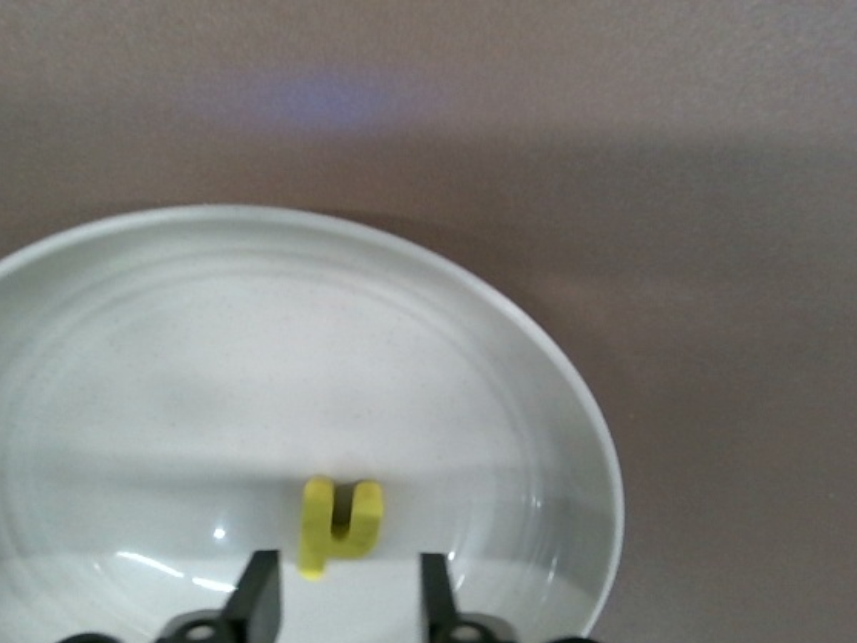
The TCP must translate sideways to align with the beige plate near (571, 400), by 6 cm right.
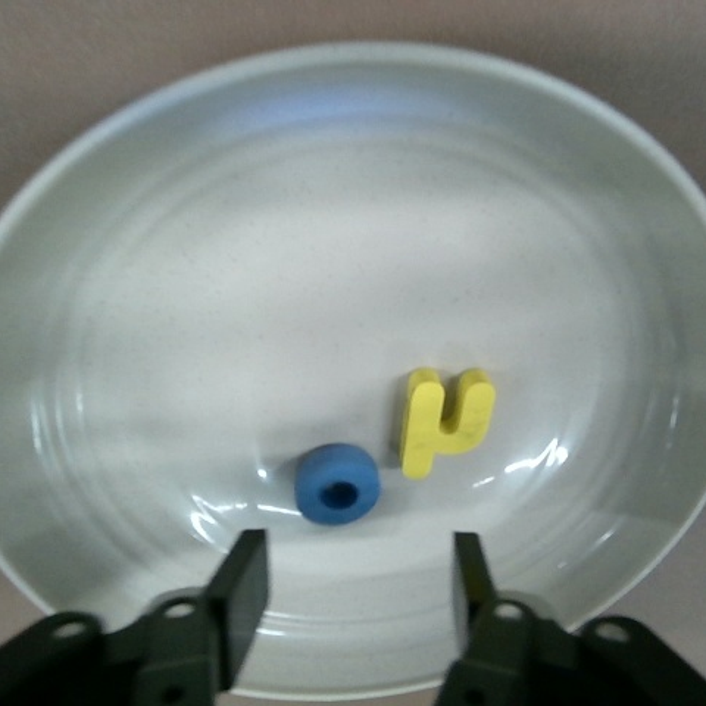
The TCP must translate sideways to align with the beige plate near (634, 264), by 7 cm right.
